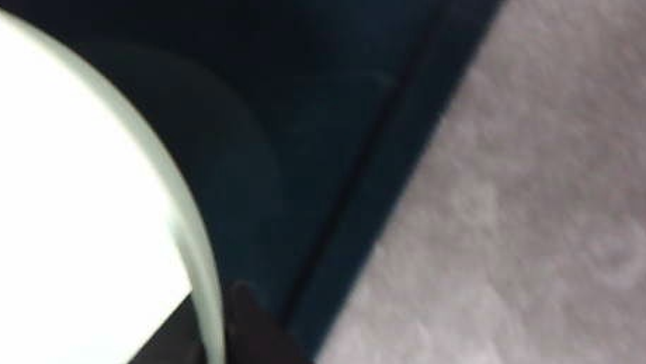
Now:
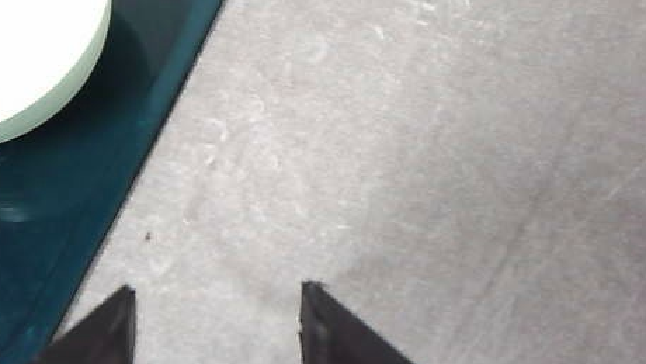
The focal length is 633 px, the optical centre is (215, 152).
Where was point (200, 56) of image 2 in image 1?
[376, 250]
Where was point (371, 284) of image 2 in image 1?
out of view
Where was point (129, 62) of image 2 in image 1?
[238, 257]
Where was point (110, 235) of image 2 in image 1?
out of view
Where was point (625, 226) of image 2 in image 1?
out of view
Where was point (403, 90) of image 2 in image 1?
out of view
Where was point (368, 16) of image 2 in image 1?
out of view
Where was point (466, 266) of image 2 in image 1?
out of view
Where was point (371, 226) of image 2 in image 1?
out of view
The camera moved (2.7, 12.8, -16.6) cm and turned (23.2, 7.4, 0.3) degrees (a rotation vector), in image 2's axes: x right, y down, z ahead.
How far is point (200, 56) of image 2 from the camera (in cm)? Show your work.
Same point in image 1: (376, 250)
Lens distortion: small
Without the rotation = (376, 250) rotated by (-23.2, -7.4, -0.3) degrees = (310, 540)
Shift in y = 540 - 56 = 484 px
Pixels from centre = 540 - 152 = 388 px
Depth = (focal length * move down - pixels from centre * move ahead) / shift = (633 * 12.8 - 388 * (-16.6)) / 484 = (8102.4 - (-6440.8)) / 484 = 14543.2 / 484 = 30.0 cm
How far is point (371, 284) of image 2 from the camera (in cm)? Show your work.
Same point in image 1: out of view, so can't triangulate
Depth: about 26.3 cm
